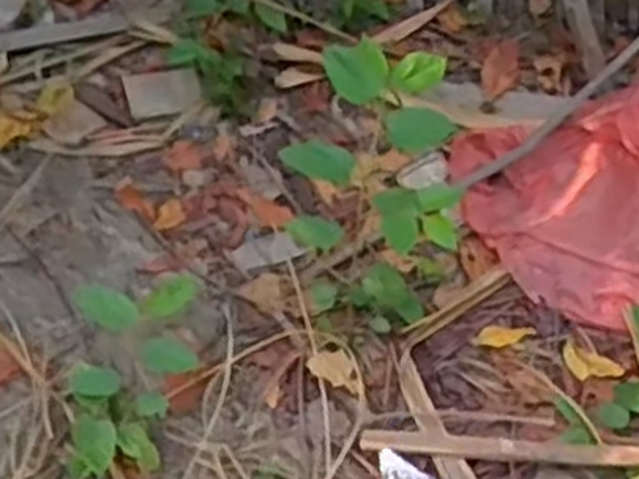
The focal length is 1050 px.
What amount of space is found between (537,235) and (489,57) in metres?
0.327

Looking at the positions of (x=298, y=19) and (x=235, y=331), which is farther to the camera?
(x=298, y=19)

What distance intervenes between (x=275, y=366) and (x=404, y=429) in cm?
14.4

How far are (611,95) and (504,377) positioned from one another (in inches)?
16.13

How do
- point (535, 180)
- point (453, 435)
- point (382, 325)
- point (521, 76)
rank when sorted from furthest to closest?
point (521, 76)
point (535, 180)
point (382, 325)
point (453, 435)

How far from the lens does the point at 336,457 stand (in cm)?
93.3

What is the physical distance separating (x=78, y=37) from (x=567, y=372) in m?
0.735

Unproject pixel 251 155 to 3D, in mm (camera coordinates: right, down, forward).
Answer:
(-77, -98, 1254)

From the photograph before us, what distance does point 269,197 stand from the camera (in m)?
1.199

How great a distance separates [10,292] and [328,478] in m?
0.380

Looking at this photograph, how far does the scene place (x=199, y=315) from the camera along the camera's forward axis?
1078mm

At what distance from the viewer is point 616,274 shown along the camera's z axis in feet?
3.471

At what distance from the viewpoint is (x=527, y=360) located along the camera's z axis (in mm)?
1015

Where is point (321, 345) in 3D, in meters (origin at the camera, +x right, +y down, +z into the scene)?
(0.002, 0.104, 1.024)

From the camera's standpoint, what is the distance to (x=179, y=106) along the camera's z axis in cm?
129.5

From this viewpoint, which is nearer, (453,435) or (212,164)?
(453,435)

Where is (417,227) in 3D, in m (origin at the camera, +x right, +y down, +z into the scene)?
(0.088, -0.011, 0.941)

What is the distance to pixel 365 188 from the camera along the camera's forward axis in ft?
3.954

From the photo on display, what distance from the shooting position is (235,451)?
951 mm

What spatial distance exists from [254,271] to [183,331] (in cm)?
10.8

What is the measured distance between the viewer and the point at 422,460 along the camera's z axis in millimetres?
920

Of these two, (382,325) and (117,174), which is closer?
(382,325)

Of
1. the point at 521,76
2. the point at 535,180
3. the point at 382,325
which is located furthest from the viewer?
the point at 521,76
